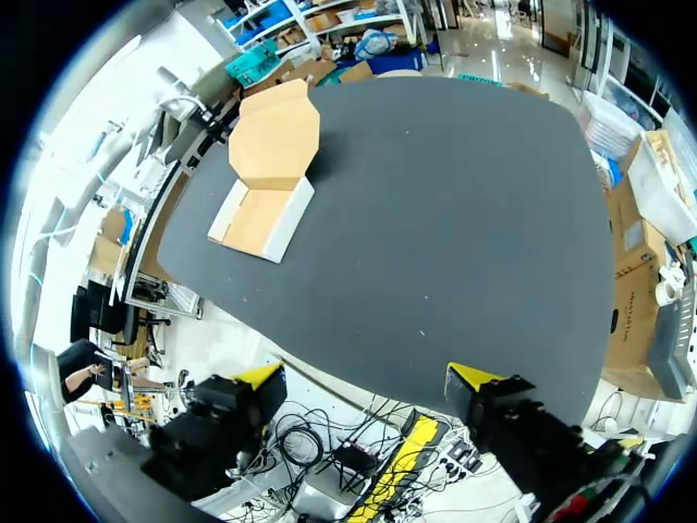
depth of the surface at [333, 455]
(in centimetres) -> 81.4
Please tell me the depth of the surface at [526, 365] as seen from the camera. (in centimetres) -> 21.0
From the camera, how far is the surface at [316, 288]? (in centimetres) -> 32.3
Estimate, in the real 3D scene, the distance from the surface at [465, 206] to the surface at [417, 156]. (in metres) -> 0.125
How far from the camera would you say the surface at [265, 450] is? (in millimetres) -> 849
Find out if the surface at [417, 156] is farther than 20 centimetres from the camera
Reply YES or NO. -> YES
